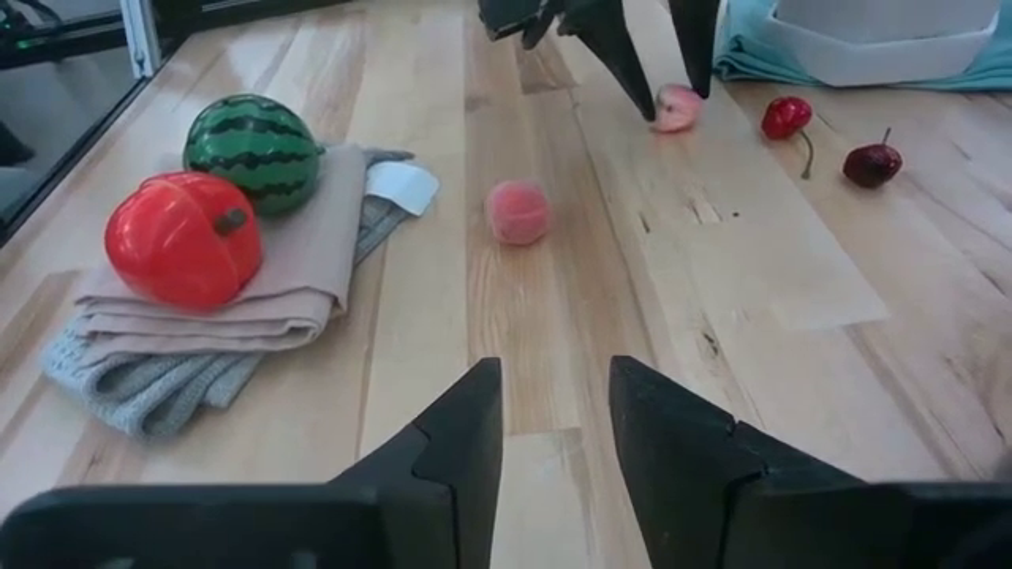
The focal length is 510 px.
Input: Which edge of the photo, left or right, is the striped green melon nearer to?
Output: left
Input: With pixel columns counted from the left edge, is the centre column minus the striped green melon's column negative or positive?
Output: positive
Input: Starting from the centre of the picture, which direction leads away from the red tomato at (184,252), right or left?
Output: right
